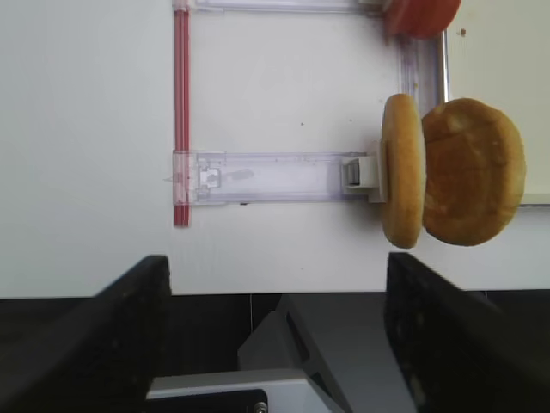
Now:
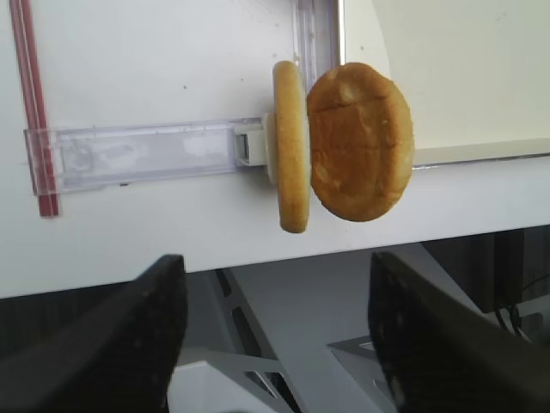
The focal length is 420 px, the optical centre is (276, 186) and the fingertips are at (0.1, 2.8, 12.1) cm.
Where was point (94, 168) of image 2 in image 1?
[222, 186]
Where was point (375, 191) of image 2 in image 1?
[485, 209]
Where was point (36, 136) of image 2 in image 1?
[180, 156]
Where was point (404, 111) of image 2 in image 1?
[514, 133]
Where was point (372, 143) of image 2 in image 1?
[482, 164]
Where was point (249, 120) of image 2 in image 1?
[356, 153]
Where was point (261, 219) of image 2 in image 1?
[361, 249]
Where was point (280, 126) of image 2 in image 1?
[397, 140]
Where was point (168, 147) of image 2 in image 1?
[284, 174]
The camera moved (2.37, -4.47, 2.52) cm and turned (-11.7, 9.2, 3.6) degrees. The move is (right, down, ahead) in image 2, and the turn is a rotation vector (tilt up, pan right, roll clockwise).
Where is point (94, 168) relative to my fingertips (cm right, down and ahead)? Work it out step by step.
In image 1: (222, 186)
Lens distortion: small
Corrected for the turn = (222, 186) rotated by (11.7, -9.2, -3.6) degrees = (147, 103)
Disparity in y = 103 − 168 = -65 px
Pixels from centre = 103 − 186 = -83 px
Depth = (focal length × move down − pixels from centre × move ahead) / disparity = (420 × (-4.47) − (-83) × 2.52) / (-65) = (-1877.4 − (-209.16)) / (-65) = -1668.24 / (-65) = 25.7 cm
Right of the camera = (x − centre x) × depth / focal length = (94 − 276) × 25.7 / 420 = -11.1 cm
Down from the camera = (y − centre y) × depth / focal length = (168 − 186) × 25.7 / 420 = -1.1 cm
From the fingertips = (right, down, depth) − fingertips = (-11.1, -1.1, 25.7) − (0.1, 2.8, 12.1) = (-11.2, -3.9, 13.6) cm
Would the fingertips close on that exact spot? no
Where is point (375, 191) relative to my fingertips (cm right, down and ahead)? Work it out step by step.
In image 1: (485, 209)
Lens distortion: small
Corrected for the turn = (485, 209) rotated by (11.7, -9.2, -3.6) degrees = (407, 113)
Disparity in y = 113 − 191 = -78 px
Pixels from centre = 113 − 186 = -73 px
Depth = (focal length × move down − pixels from centre × move ahead) / disparity = (420 × (-4.47) − (-73) × 2.52) / (-78) = (-1877.4 − (-183.96)) / (-78) = -1693.44 / (-78) = 21.7 cm
Right of the camera = (x − centre x) × depth / focal length = (375 − 276) × 21.7 / 420 = 5.1 cm
Down from the camera = (y − centre y) × depth / focal length = (191 − 186) × 21.7 / 420 = 0.3 cm
From the fingertips = (right, down, depth) − fingertips = (5.1, 0.3, 21.7) − (0.1, 2.8, 12.1) = (5.0, -2.5, 9.6) cm
Would the fingertips close on that exact spot? no
